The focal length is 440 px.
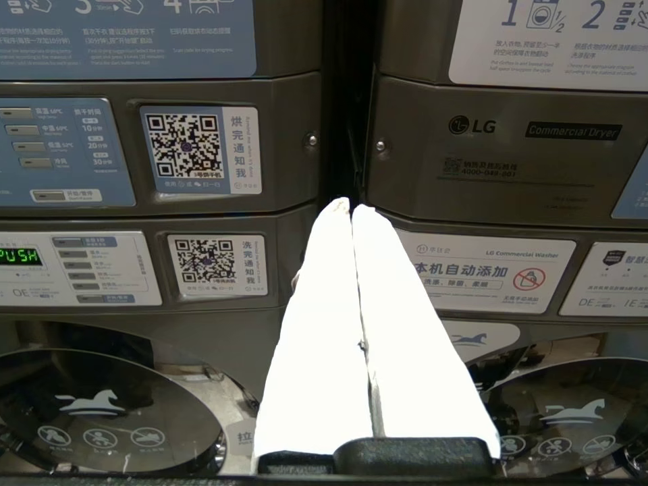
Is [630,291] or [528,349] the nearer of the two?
[630,291]

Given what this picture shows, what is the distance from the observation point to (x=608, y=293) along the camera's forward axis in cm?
50.6

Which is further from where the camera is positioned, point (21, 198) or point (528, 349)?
point (528, 349)

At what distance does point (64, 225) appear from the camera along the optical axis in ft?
1.444

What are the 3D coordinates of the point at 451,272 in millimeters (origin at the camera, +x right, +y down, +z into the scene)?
(139, 32, 492)

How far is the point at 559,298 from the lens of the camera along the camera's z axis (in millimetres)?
510

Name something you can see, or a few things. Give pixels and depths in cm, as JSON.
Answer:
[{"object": "control panel", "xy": [5, 152], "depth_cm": 38.9}]

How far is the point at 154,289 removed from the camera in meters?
0.499

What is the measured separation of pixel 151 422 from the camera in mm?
698

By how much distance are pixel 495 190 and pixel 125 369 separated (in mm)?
531

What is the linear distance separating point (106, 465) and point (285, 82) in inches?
29.52

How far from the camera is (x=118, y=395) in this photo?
65.7 cm

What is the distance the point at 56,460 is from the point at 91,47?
0.741 metres

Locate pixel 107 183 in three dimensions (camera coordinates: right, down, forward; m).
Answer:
(-0.202, -0.055, 0.412)

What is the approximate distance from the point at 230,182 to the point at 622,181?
1.189ft

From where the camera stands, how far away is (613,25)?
1.098ft

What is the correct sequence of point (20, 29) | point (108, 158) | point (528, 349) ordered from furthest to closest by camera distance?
point (528, 349) → point (108, 158) → point (20, 29)

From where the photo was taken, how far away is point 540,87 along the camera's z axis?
0.365 m
